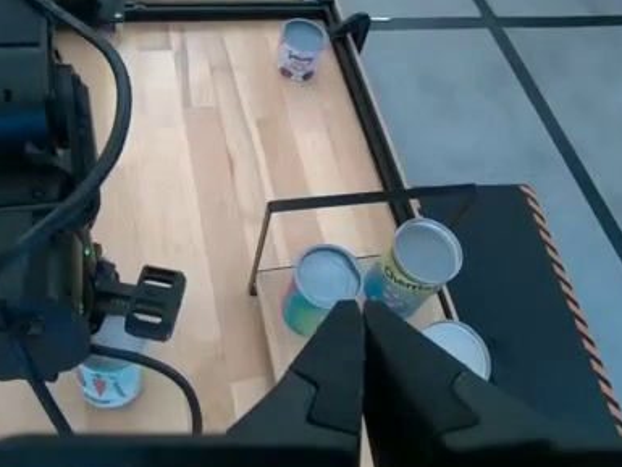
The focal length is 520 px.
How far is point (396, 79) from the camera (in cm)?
204.6
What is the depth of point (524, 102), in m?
2.118
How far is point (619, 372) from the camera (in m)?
1.613
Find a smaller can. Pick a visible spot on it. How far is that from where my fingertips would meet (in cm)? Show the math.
Where the fingertips would meet: at (354, 322), depth ≈ 10.9 cm
Smaller can: at (301, 42), depth ≈ 72.6 cm
Ahead = object depth - fingertip depth = 72.6 - 10.9 = 61.7 cm
Right of the fingertips ≈ -1.4 cm
Down from the fingertips ≈ -28.4 cm
Total distance = √(ahead² + right² + down²) = √(61.7² + (-1.4)² + (-28.4)²) = 67.9 cm
